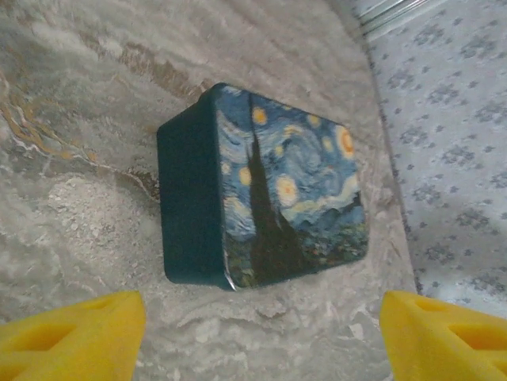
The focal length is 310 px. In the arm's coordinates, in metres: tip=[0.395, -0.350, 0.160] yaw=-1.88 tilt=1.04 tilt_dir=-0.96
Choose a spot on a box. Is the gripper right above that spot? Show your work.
Box: pixel (261, 208)
Spot straight below the gripper: (93, 298)
Error right in the picture ≈ 0.068 m
Error up in the picture ≈ 0.055 m
Picture right, in the arm's axes = (cos(yaw), sin(yaw)) = (cos(-1.88), sin(-1.88)) = (-0.304, -0.953)
Picture up, in the arm's axes = (-sin(yaw), cos(yaw)) = (0.953, -0.304)
Move = error right × picture right + error up × picture up = 0.068 × (-0.304, -0.953) + 0.055 × (0.953, -0.304) = (0.032, -0.082) m
Target = tip + move = (0.395, -0.350) + (0.032, -0.082) = (0.427, -0.432) m
Distance to move = √(0.032² + (-0.082)²) = 0.088 m
Lined up (within 0.02 m)? 0.088 ≥ 0.02, so no
